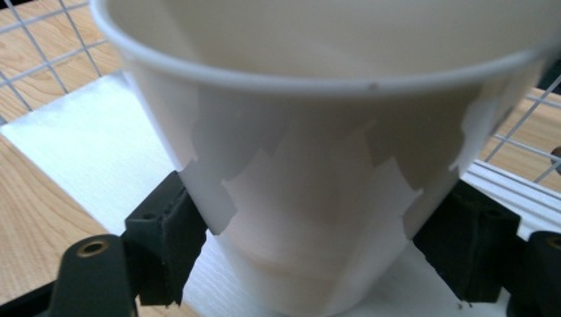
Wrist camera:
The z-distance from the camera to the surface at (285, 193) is 4.3 centimeters.
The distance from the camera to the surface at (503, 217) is 6.4 centimeters.
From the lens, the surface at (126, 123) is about 18.2 centimeters away.
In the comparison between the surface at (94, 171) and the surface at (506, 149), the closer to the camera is the surface at (94, 171).
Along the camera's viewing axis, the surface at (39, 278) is 13.4 centimeters out.
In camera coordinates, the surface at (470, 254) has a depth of 6.7 centimeters.
